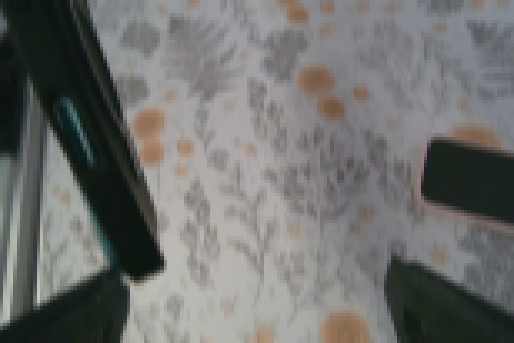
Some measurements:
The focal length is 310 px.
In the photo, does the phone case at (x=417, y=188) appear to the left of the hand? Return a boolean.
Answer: false
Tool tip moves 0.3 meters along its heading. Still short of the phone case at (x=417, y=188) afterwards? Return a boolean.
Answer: false
